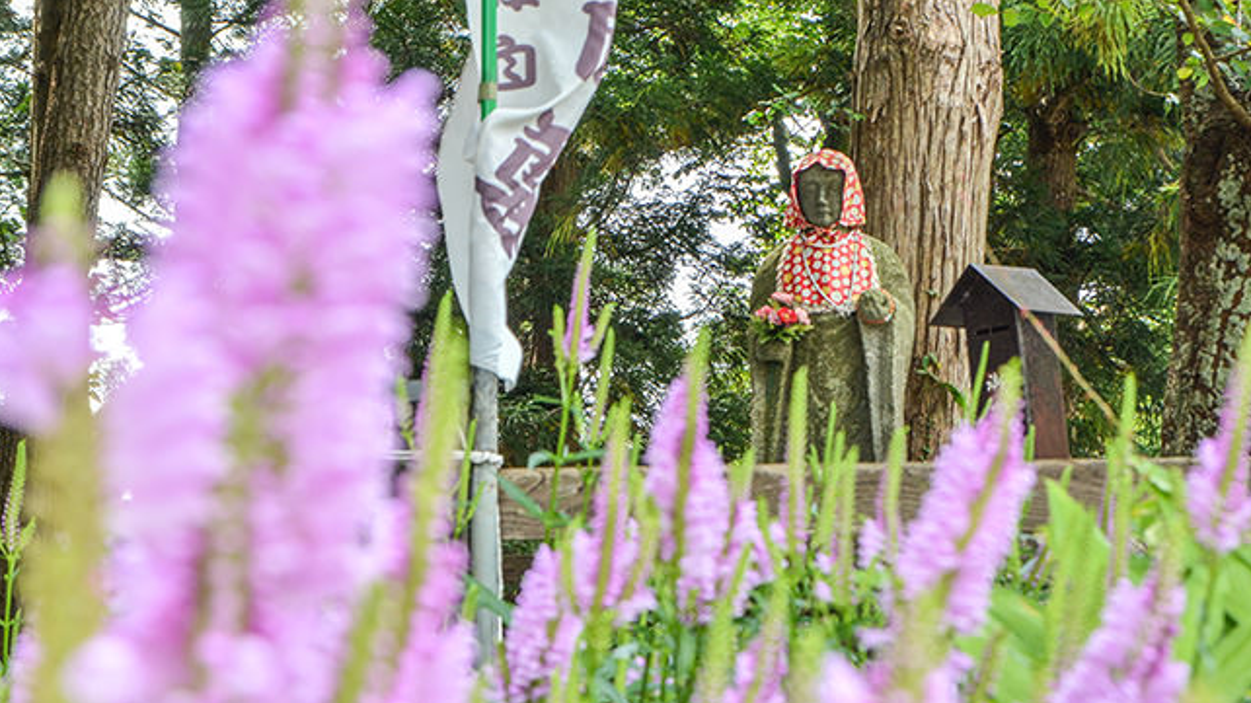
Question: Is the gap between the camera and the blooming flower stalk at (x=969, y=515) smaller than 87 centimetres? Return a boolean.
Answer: False

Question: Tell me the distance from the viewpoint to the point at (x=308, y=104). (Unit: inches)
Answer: 49.6 inches

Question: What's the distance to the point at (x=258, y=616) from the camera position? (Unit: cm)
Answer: 123.6 centimetres

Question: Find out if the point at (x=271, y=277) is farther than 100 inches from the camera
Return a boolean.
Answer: False

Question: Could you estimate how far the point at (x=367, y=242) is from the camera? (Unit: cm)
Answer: 124.6 centimetres

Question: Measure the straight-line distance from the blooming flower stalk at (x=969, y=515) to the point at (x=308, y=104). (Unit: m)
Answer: 0.784 metres

